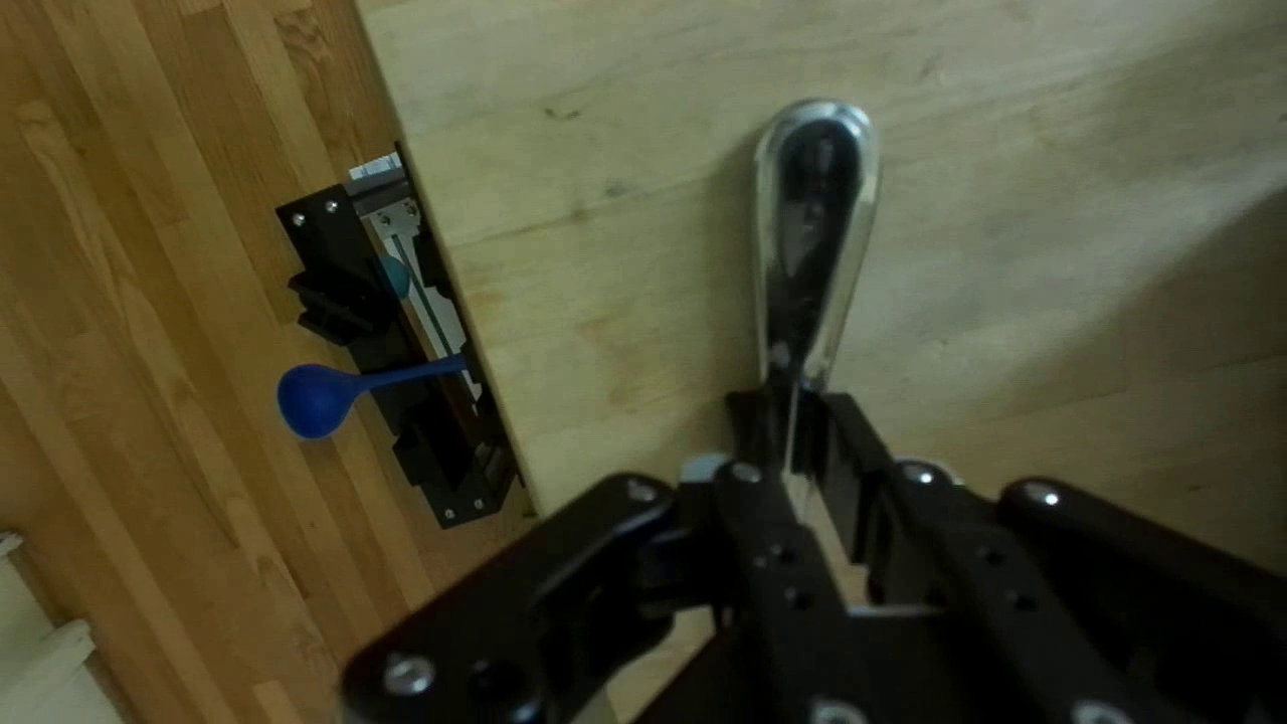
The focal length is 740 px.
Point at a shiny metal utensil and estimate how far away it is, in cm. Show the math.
Location: (815, 154)
Opposite edges: (816, 100), (816, 391)
Size in the image = 391 - 100 = 291 px
Real size ≈ 5.9 cm
Distance from the camera = focal length · real size / size in the image = 740 · 5.9 / 291 = 15.0 cm
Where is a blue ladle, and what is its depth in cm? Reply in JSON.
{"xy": [319, 390], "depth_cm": 80.6}
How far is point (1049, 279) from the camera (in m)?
0.157
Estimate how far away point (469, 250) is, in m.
0.156
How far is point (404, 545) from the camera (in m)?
1.218
